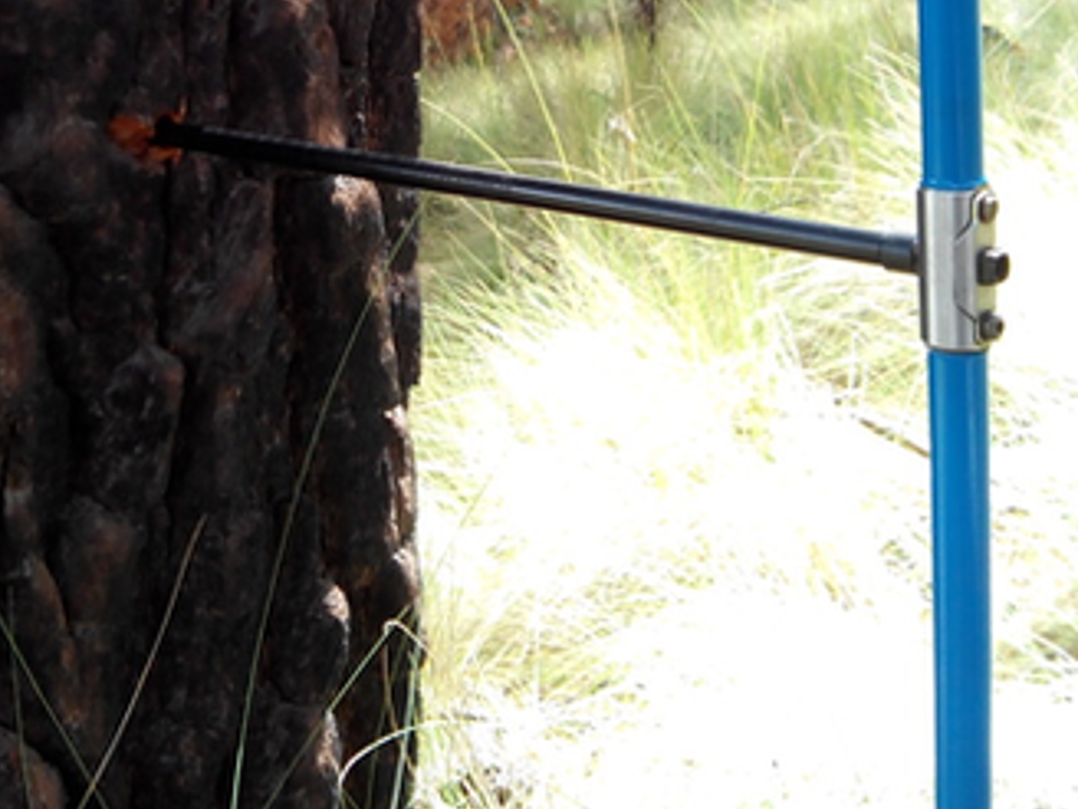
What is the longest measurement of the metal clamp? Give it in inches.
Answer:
1.7
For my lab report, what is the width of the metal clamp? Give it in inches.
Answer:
0.9
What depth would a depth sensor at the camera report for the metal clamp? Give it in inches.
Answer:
25.7
